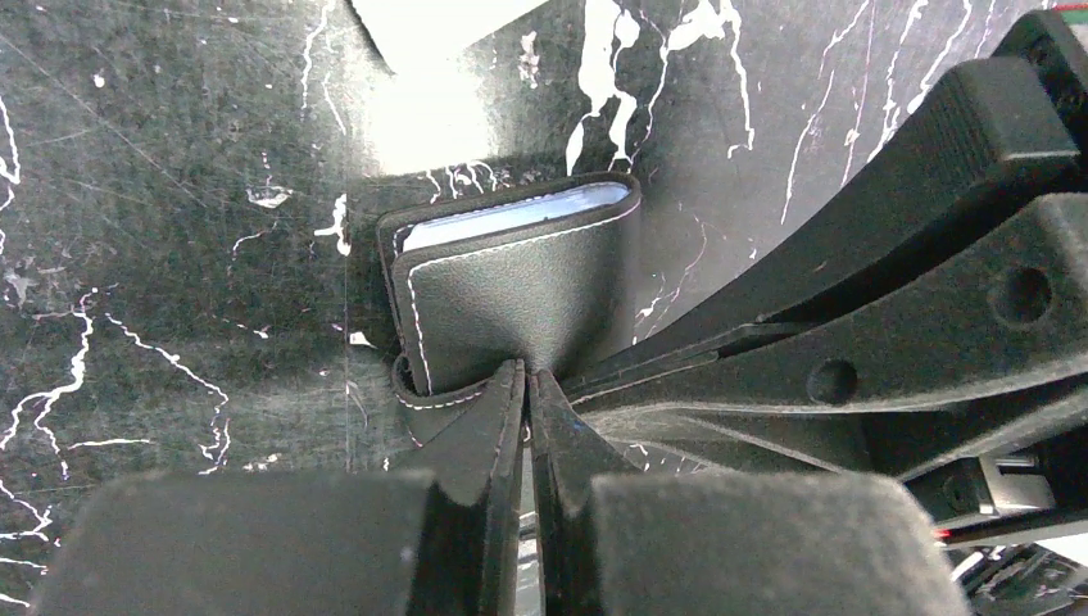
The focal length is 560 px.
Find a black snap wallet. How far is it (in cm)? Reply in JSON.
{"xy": [508, 262], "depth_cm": 14.2}
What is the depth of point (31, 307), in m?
0.122
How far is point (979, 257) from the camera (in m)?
0.078
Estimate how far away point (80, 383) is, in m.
0.134
